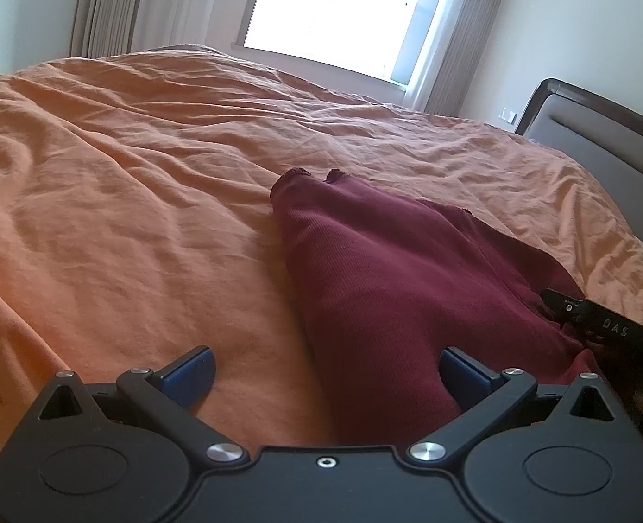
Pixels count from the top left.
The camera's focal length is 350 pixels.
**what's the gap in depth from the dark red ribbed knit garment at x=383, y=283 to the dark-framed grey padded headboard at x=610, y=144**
approximately 93.8 centimeters

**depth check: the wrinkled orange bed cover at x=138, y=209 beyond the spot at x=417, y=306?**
yep

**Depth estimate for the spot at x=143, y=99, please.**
approximately 43.3 centimeters

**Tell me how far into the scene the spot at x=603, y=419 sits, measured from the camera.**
approximately 6.2 centimeters

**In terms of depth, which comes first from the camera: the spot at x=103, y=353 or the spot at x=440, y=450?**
the spot at x=440, y=450

